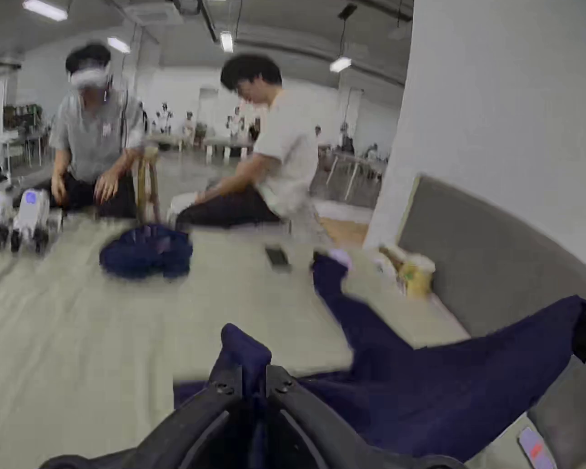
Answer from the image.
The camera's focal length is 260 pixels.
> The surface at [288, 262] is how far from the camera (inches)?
31.9
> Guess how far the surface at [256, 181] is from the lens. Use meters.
1.078
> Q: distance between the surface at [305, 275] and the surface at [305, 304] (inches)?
5.7
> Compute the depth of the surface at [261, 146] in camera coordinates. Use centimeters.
98.6
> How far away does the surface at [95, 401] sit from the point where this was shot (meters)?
0.245
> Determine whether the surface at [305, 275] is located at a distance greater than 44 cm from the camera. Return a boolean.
True
